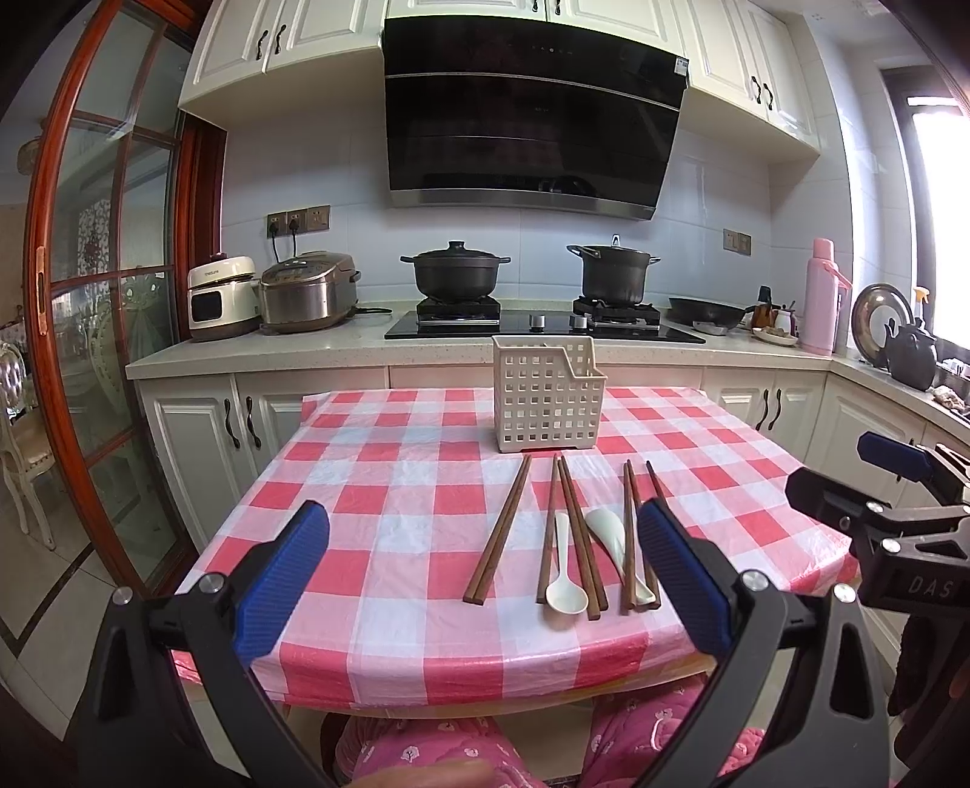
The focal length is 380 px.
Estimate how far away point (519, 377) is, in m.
0.47
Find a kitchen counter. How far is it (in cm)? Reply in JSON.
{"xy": [340, 349], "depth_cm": 72.0}
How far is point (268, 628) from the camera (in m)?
0.07
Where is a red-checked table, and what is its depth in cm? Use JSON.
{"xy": [388, 485], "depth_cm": 43.1}
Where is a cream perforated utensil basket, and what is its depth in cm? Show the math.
Pixel: (547, 400)
Edge pixels: (493, 394), (603, 394)
Apparent span = 603 - 493 = 110 px
Actual span ≈ 15.0 cm
Depth = focal length · actual span / apparent span = 380 · 15.0 / 110 = 51.8 cm
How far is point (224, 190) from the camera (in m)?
1.04
